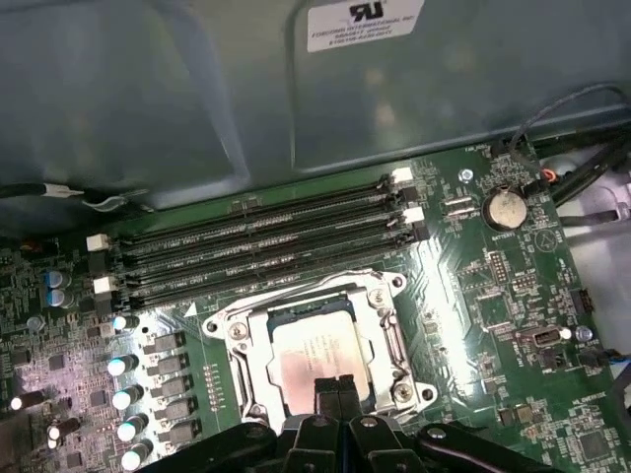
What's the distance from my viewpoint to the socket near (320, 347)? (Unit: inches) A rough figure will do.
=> 7 inches.
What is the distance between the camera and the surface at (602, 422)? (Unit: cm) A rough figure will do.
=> 19 centimeters.
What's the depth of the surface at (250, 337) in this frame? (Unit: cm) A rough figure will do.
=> 19 centimeters.
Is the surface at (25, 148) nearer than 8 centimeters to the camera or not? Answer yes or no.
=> No.
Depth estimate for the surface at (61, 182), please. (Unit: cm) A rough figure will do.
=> 15 centimeters.
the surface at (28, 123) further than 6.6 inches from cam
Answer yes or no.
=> No.
